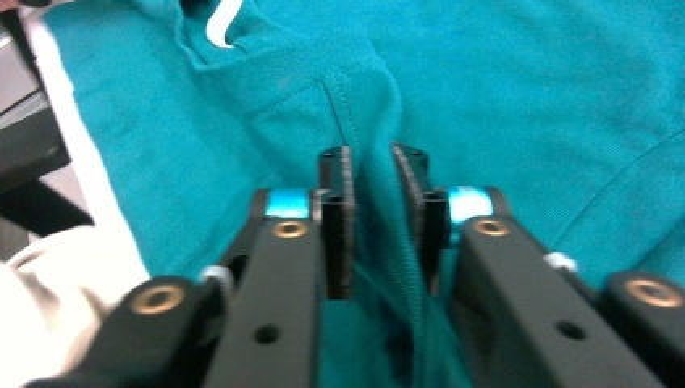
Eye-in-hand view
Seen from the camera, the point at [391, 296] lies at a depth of 0.094 m.
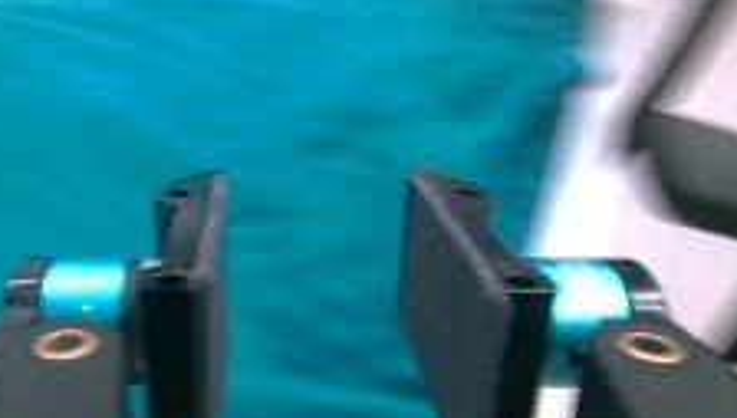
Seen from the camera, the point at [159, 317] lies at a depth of 0.074 m.
